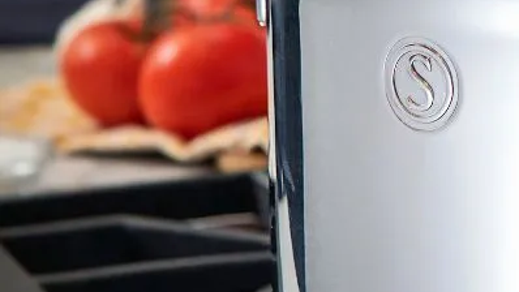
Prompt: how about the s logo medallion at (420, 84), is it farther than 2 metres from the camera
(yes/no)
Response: No

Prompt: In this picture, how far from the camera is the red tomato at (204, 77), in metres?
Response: It's about 1.613 metres away.

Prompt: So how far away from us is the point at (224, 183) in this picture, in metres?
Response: The depth is 1.472 metres.

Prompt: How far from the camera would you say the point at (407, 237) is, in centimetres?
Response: Close to 97.0 centimetres.

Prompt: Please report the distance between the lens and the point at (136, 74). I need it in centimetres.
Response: It's 165.8 centimetres away.

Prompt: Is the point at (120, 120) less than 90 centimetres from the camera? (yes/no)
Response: No

